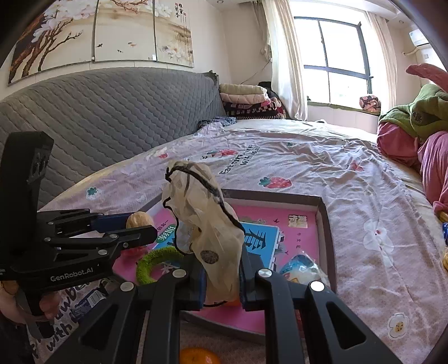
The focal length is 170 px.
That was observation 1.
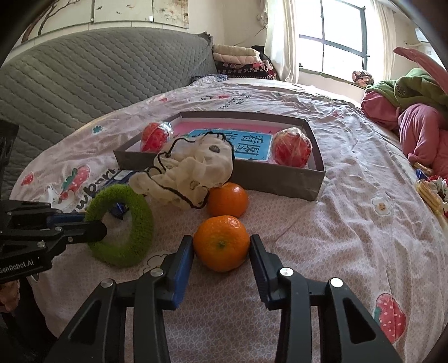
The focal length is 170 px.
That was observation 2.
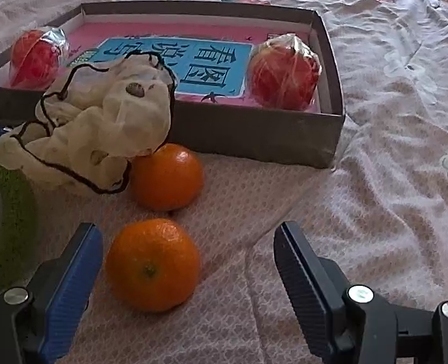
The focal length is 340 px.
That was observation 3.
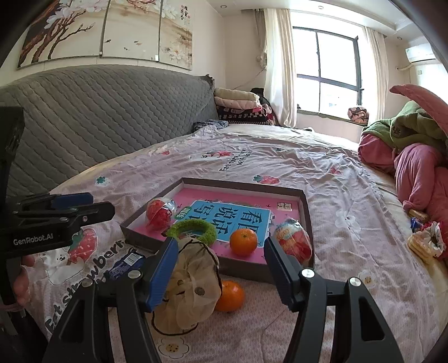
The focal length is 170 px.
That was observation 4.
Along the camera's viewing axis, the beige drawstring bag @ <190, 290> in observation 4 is 13.2 cm out.
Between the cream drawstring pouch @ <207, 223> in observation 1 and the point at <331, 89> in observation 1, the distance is 353.9 cm.
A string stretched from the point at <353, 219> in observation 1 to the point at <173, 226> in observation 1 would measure 31.3 cm.
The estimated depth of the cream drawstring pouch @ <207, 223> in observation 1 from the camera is 7.8 cm.
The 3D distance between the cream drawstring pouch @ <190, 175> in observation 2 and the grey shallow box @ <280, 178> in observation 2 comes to 9.9 cm.
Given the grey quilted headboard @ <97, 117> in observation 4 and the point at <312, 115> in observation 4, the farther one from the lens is the point at <312, 115> in observation 4.
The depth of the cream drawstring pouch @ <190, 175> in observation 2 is 12.0 cm.
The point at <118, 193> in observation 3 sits 17.5 cm from the camera.
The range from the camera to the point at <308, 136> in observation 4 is 119.2 cm.
